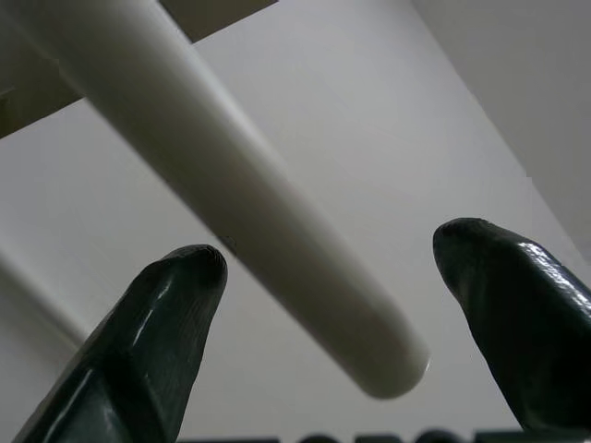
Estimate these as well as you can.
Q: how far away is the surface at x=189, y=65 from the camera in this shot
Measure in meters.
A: 0.076 m
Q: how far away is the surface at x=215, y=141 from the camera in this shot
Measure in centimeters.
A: 7.6 cm
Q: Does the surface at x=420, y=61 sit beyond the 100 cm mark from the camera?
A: No
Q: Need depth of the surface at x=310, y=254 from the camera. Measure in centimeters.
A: 8.5 cm
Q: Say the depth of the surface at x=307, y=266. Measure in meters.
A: 0.085 m
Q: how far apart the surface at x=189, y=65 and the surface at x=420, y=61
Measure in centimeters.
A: 83.0 cm
